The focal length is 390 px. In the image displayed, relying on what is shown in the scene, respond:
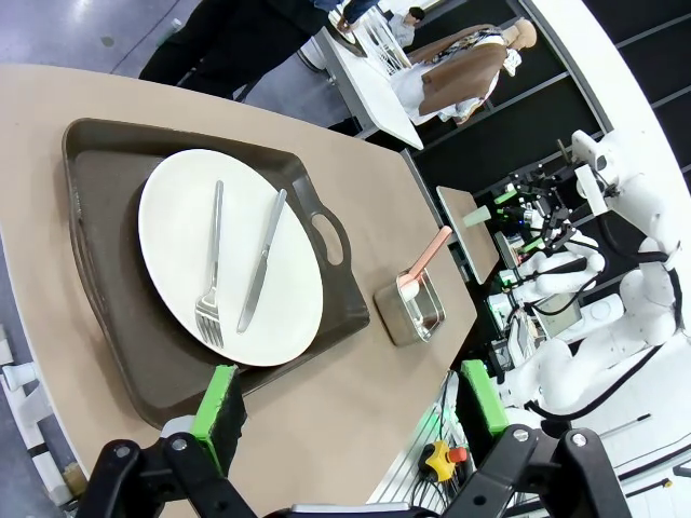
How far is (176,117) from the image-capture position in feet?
1.438

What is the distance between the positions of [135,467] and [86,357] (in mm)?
222

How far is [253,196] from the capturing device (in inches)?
18.96

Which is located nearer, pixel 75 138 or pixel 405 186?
pixel 75 138

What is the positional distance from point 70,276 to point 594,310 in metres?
4.479

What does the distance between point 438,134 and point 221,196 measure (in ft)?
15.206

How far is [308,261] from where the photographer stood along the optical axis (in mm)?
514

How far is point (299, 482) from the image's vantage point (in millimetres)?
368

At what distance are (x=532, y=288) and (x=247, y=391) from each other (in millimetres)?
1985

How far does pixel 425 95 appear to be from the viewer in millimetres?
1941

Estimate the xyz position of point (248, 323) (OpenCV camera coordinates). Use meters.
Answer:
(-0.098, 0.060, 0.393)

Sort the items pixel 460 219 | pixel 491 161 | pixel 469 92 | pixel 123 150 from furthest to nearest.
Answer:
1. pixel 491 161
2. pixel 460 219
3. pixel 469 92
4. pixel 123 150

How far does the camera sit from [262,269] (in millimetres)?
442

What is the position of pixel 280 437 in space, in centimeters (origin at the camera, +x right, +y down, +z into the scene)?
(-6.6, 17.9, 37.7)

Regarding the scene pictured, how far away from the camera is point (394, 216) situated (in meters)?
0.932

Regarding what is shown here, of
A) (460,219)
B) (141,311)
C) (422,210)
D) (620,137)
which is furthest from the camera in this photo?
(460,219)

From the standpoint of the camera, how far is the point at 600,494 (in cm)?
6.8

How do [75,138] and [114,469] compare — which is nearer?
[114,469]

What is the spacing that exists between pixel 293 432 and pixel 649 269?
710 mm

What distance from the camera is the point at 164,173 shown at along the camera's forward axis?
0.364 meters

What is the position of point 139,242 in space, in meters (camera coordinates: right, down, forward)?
(-0.190, -0.021, 0.331)

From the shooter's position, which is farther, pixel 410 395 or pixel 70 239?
pixel 410 395

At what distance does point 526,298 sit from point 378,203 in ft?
4.953
